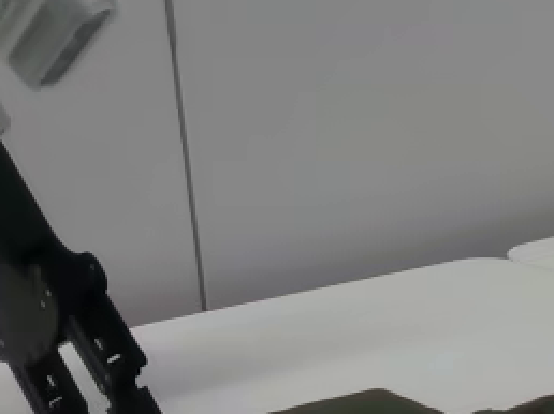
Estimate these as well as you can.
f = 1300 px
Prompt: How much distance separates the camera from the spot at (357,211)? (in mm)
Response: Looks like 956 mm.

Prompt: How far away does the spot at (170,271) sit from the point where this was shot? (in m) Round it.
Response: Close to 0.91 m.

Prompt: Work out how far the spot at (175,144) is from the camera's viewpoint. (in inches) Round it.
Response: It's 35 in away.

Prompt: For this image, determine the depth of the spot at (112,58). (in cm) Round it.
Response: Looks like 88 cm.

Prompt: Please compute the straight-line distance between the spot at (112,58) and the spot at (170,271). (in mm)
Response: Around 153 mm, point to point.

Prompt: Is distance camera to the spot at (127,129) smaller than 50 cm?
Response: No

